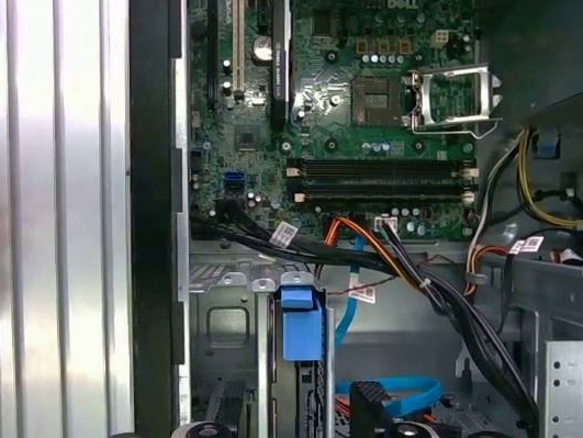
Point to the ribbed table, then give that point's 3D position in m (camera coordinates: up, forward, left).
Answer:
(45, 184), at (0.030, 0.373, 0.217)

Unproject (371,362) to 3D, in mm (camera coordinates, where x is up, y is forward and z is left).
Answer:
(-130, 394, -72)

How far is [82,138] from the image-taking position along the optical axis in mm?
376

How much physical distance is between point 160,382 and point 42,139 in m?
0.271

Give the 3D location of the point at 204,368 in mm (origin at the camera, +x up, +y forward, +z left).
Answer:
(-131, 375, 76)

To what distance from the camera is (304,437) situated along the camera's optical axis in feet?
0.771

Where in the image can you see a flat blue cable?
[395,386]

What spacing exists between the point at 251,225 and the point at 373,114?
0.495 ft

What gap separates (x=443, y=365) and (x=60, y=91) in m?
0.420

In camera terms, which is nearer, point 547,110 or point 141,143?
point 141,143

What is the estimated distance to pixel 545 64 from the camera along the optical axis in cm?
30.7

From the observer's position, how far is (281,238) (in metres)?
0.303

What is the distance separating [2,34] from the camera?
37.0 centimetres

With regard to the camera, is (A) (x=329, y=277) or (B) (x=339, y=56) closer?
(A) (x=329, y=277)

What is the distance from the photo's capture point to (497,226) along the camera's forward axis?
0.396 metres

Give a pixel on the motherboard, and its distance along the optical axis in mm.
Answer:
(340,97), 375 mm

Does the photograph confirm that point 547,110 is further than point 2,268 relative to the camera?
No

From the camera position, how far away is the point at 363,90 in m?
0.375

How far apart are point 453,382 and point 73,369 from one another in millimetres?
345

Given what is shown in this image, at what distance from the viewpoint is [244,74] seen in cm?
36.3
